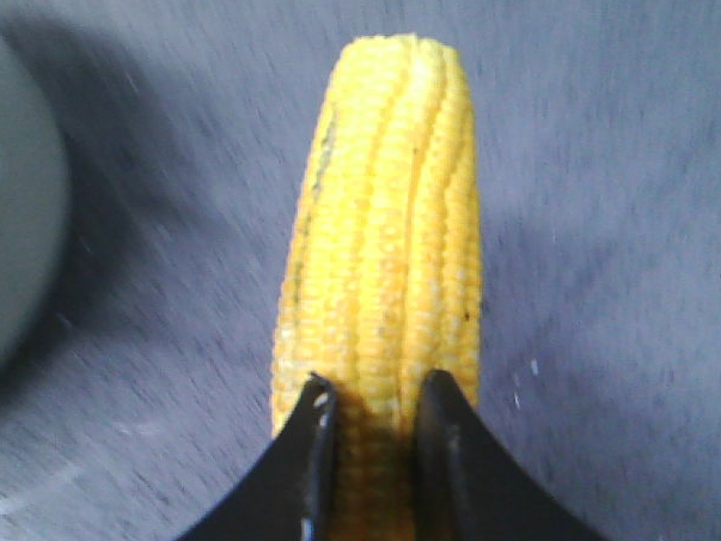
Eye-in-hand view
What's the distance from my viewpoint to the spot at (x=55, y=327)? In millimeters, please. Digits only.
284
Which one is closer to the lens, the spot at (x=378, y=131) or the spot at (x=1, y=475), in this image?
spot at (x=378, y=131)
Say how far the spot at (x=243, y=126) is from the spot at (x=55, y=327). In millimeters, please. Digits only.
143
depth check: the spot at (x=13, y=532) beyond the spot at (x=390, y=335)?
Yes.
Between the spot at (x=243, y=126) and the spot at (x=421, y=323), which is nearer the lens?
spot at (x=421, y=323)
For the log: distance between the spot at (x=1, y=475) and the spot at (x=390, y=335)? In millimeters, please. Digits only.
232
What distance separates the spot at (x=378, y=131) from the spot at (x=421, y=323)? In millimeters, please. Digits only.
42
